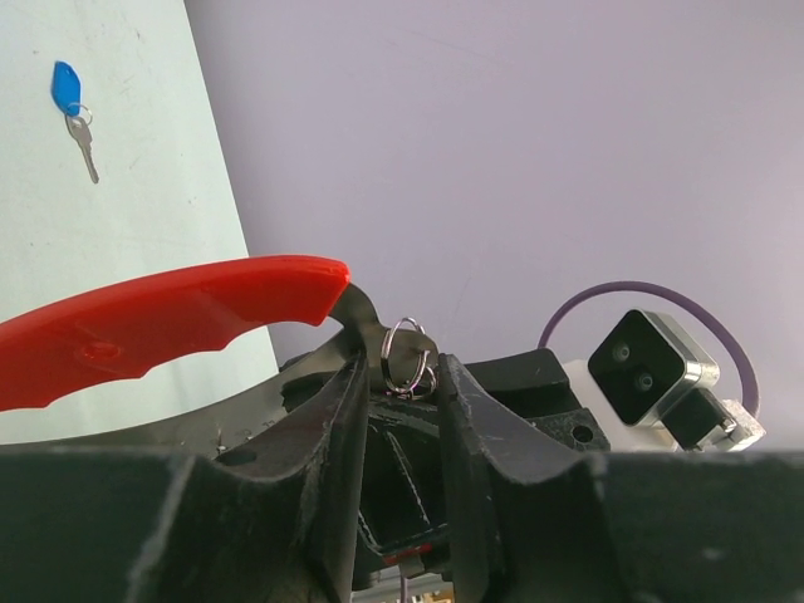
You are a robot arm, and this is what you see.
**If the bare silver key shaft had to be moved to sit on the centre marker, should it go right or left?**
right

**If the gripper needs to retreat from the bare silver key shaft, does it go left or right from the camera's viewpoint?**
right

